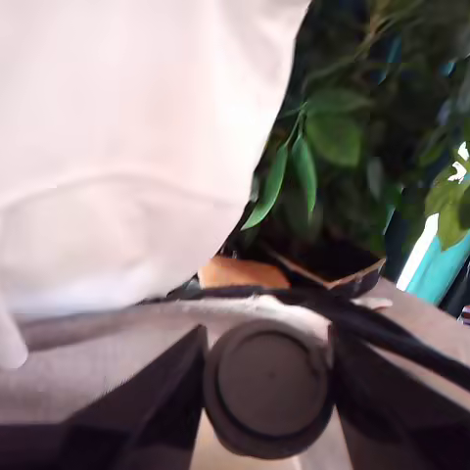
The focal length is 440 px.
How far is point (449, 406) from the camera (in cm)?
8.3
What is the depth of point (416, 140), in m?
0.431
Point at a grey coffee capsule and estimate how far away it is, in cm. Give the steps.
Position in the image: (269, 385)
Opposite edges: (203, 396), (330, 384)
Size in the image = √((330 - 203)² + (396 - 384)²) = 128 px
True size ≈ 3.2 cm
Distance = focal length · true size / size in the image = 440 · 3.2 / 128 = 11.0 cm
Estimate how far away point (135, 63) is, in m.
0.243
